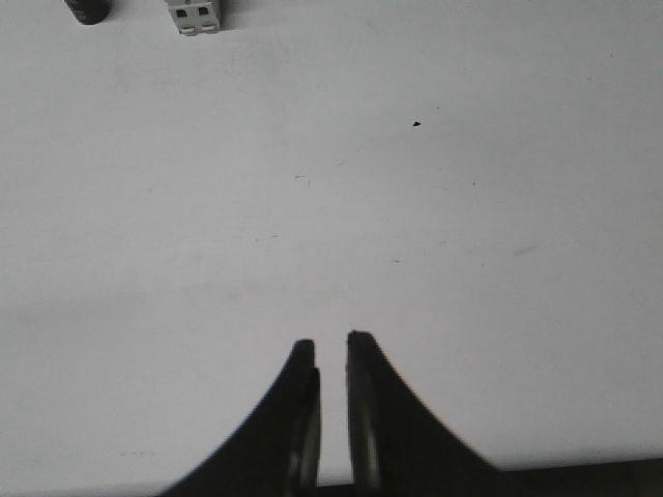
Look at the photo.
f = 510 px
Depth comparison between the point at [106, 433] and the white breaker at [195, 16]: which is farther?
white breaker at [195, 16]
distance camera the point at [441, 112]
In inches, please. Just the number.
15
I need to know if the point at [458, 264] is closer than 9 inches to the camera.
no
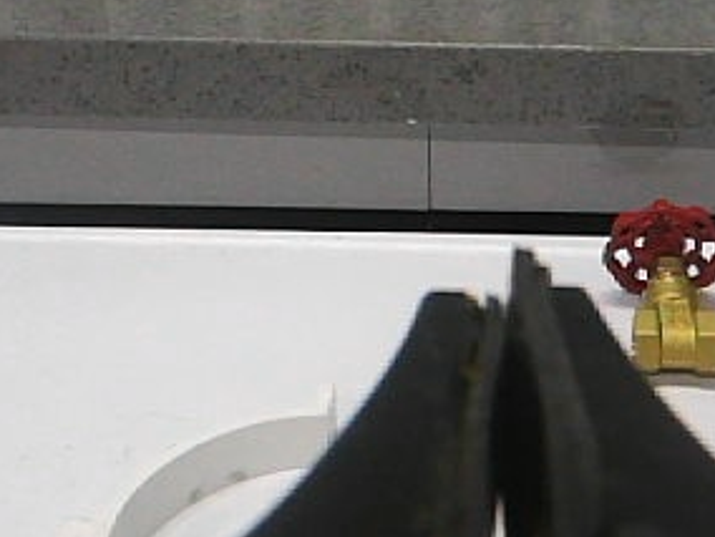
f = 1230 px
Depth comparison between the brass valve at [675, 326] and the point at [608, 190]: which is farther?
point at [608, 190]
distance camera the point at [149, 144]
In inches, please. Just the number.
24
I need to know if the point at [117, 200] is closer than 50 inches to the camera.
yes
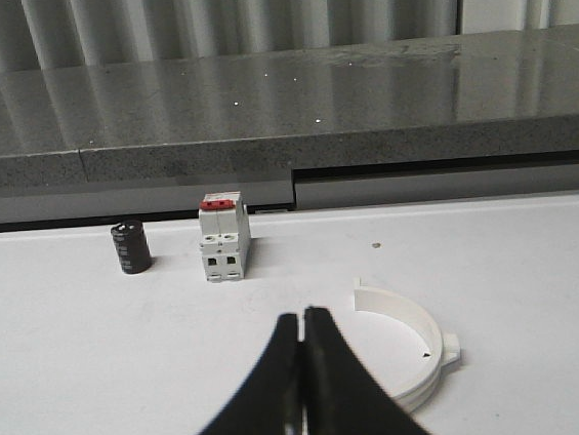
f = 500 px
Depth comparison between the point at [544, 360] and the point at [476, 235]: which is farther?
point at [476, 235]
distance camera the white breaker at [222, 237]
In inches, please. Just the number.
18
I need to know if the black cylinder at [131, 248] is closer than 10 inches to the camera.
no
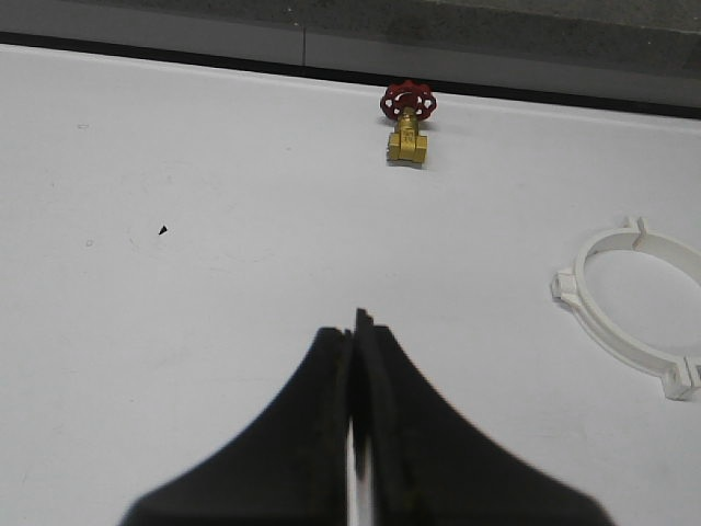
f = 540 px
Depth comparison between the brass valve at [408, 122] and the drainage pipe clamps at [635, 308]: which is farther?
brass valve
distance camera the point at [77, 172]
In inches, please. Just the number.
17
I need to know if the point at [38, 101] is closer than 10 inches to the camera.
no
